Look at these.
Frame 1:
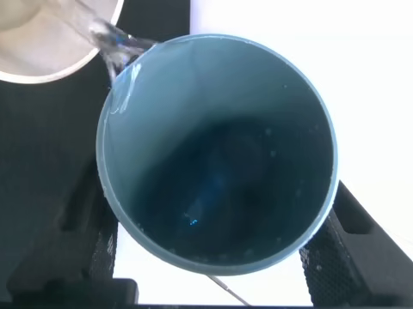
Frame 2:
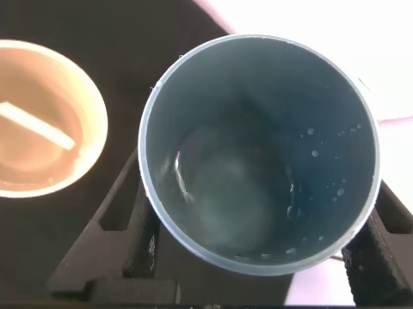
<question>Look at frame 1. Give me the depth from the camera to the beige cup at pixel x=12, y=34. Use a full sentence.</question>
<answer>The image puts the beige cup at pixel x=12, y=34 at a depth of 132mm.</answer>
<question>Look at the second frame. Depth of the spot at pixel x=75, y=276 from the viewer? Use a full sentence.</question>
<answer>From the lens, the spot at pixel x=75, y=276 is about 66mm away.</answer>
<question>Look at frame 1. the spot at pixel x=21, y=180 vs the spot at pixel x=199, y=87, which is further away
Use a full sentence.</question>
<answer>Between the spot at pixel x=21, y=180 and the spot at pixel x=199, y=87, the more distant from the lens is the spot at pixel x=21, y=180.</answer>
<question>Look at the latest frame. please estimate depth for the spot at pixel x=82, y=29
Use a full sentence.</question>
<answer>The range from the camera to the spot at pixel x=82, y=29 is 266mm.</answer>
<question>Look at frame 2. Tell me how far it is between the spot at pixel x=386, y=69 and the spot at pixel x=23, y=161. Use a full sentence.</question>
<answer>From the spot at pixel x=386, y=69 to the spot at pixel x=23, y=161 it is 402mm.</answer>
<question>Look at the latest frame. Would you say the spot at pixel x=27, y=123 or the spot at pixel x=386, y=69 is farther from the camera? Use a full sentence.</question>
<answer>Between the spot at pixel x=27, y=123 and the spot at pixel x=386, y=69, the greater distance from the camera belongs to the spot at pixel x=386, y=69.</answer>
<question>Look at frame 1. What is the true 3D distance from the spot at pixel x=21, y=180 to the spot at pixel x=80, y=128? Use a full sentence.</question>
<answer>As the crow flies, the spot at pixel x=21, y=180 to the spot at pixel x=80, y=128 is 77mm.</answer>
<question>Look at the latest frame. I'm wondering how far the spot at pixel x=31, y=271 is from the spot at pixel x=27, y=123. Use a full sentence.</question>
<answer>Measured point to point, the spot at pixel x=27, y=123 and the spot at pixel x=31, y=271 are 117mm apart.</answer>
